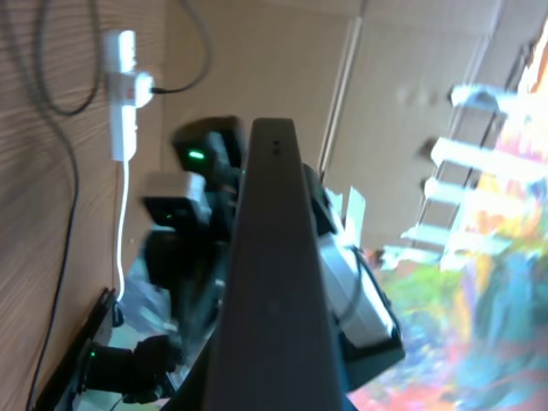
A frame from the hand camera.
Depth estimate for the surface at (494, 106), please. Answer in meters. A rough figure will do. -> 0.96 meters
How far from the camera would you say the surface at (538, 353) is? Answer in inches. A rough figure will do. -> 53 inches
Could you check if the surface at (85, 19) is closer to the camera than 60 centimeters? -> Yes
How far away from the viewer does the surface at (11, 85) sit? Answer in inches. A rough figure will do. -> 13 inches
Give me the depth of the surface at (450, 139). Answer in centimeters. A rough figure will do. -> 100 centimeters
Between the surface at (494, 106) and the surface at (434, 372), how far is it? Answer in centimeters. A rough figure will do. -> 96 centimeters
